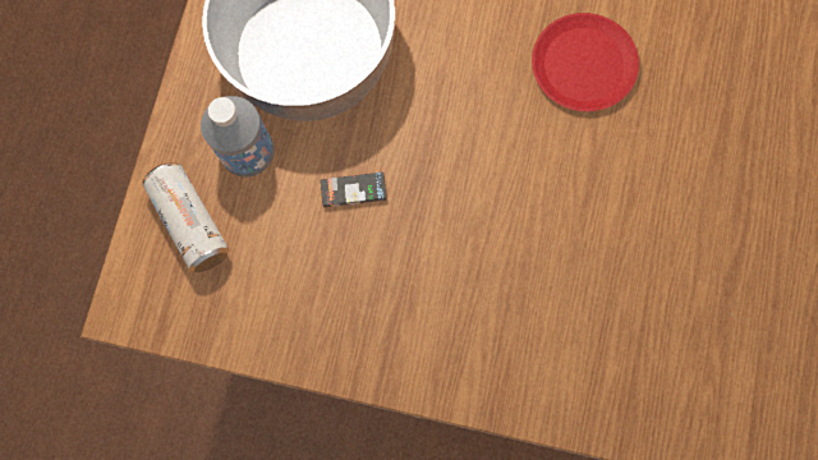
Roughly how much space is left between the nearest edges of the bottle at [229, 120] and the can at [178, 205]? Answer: 4 cm.
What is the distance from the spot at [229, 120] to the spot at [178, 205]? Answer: 14 cm.
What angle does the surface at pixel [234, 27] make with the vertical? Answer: 18°.
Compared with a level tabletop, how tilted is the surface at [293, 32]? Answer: 0°.
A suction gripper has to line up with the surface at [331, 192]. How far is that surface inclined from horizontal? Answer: 0°.
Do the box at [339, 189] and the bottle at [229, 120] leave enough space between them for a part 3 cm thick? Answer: Yes.
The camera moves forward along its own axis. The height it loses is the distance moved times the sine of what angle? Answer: 76°.
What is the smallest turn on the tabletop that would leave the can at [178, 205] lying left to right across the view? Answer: 59°.
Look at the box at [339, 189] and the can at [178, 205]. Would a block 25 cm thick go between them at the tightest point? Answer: No.
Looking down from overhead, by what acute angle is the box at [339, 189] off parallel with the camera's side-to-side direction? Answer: 7°.
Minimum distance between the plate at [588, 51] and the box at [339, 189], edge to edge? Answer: 23 cm.
